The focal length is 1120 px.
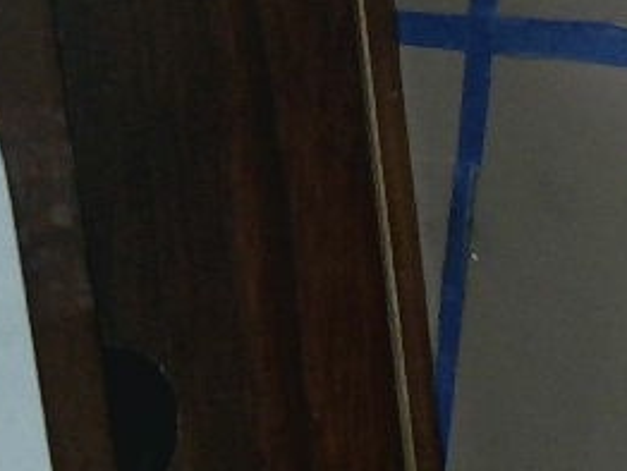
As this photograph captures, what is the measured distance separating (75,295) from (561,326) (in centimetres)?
13.3

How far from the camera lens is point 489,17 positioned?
1.035ft

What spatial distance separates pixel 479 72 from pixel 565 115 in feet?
0.10

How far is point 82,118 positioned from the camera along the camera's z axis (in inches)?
10.67

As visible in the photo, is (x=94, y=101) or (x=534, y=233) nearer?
(x=94, y=101)

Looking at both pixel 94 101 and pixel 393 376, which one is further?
pixel 393 376

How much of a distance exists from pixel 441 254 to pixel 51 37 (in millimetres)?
132

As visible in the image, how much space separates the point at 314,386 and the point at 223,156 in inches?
2.72

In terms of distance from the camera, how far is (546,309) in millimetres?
313

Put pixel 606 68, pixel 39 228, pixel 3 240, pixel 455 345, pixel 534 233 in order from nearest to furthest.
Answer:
pixel 3 240 → pixel 39 228 → pixel 606 68 → pixel 534 233 → pixel 455 345

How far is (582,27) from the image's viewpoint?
0.29 meters

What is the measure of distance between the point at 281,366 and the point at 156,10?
99 mm

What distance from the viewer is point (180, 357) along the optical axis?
285mm

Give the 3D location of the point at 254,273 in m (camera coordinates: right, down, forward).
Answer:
(-0.016, 0.010, 0.302)

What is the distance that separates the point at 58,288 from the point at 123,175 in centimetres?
3.3

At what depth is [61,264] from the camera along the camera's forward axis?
0.26 m

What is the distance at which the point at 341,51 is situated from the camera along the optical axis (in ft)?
1.06

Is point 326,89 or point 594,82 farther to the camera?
point 326,89

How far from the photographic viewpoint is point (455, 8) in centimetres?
32.3

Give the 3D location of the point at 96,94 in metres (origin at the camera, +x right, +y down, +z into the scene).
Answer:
(-0.052, -0.034, 0.274)

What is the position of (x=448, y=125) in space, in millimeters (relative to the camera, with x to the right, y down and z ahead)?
(39, -32, 330)

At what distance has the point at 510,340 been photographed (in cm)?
32.4

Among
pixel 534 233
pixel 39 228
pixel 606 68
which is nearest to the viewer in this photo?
pixel 39 228
